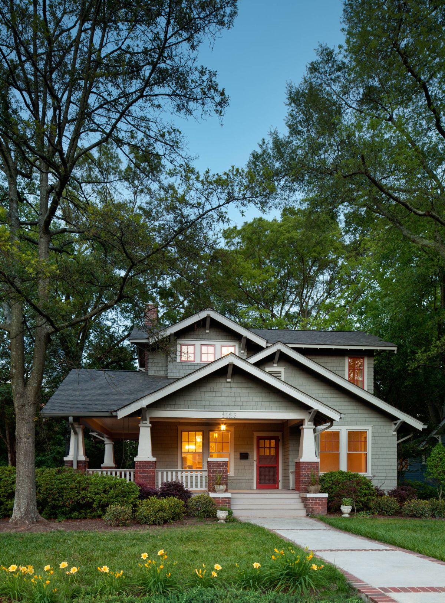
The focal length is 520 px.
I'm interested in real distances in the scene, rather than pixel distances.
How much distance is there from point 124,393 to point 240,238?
18.5 metres

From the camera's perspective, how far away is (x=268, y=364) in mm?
19047

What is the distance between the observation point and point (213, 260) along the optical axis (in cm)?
1273

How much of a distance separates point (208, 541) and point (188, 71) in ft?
34.0

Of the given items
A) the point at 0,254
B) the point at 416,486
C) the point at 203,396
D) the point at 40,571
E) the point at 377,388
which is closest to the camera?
the point at 40,571

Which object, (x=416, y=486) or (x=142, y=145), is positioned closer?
(x=142, y=145)

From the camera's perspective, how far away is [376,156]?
15391 millimetres

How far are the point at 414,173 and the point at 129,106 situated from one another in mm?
8815

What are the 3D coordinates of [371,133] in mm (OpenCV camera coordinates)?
(4429, -4992, 15617)

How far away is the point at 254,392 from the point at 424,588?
936cm

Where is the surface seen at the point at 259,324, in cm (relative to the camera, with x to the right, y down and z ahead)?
(227, 139, 3188)

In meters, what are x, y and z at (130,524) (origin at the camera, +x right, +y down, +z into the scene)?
(-2.16, 5.23, 12.29)

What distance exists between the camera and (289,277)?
111ft

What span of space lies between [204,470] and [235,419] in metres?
1.81

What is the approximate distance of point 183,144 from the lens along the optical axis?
13.3m

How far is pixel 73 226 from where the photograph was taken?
1437 centimetres

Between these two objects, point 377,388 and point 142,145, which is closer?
point 142,145

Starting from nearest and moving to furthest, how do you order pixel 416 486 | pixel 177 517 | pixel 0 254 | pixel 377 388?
1. pixel 0 254
2. pixel 177 517
3. pixel 416 486
4. pixel 377 388

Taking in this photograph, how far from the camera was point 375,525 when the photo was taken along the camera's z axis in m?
12.4

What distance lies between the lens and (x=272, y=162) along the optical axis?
1859 centimetres

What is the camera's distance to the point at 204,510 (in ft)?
44.5

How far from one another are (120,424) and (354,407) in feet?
27.5

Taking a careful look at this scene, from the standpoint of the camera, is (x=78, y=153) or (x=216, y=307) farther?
(x=216, y=307)
